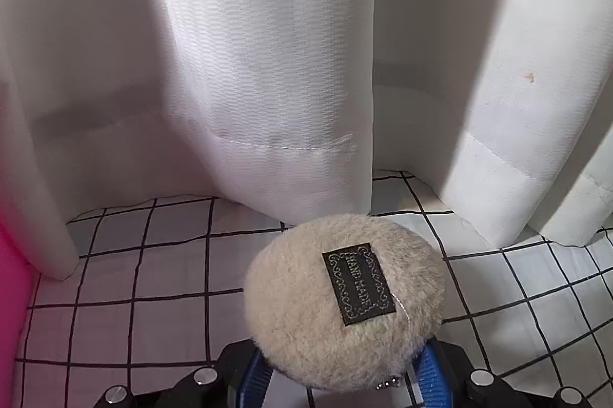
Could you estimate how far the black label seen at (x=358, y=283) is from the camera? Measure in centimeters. About 9.3 cm from the camera.
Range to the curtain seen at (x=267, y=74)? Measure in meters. Estimated at 0.105 m.
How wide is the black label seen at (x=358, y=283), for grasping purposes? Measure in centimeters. Around 1.6 cm, I'd say.
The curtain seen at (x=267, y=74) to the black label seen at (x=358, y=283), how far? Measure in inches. Best guess: 3.3 in.
